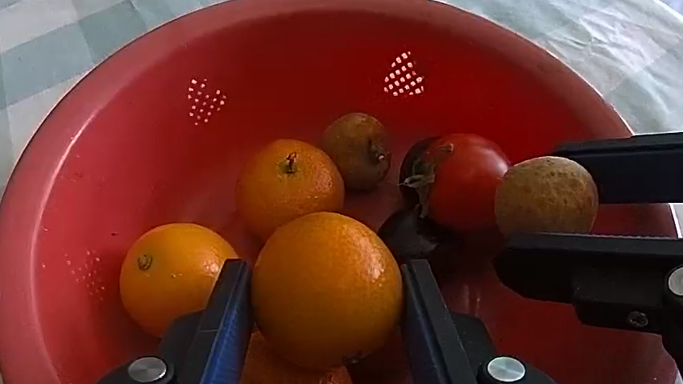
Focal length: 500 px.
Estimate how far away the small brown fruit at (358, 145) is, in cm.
18.4
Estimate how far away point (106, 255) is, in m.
0.15
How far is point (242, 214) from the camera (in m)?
0.17
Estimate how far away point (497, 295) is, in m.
0.16
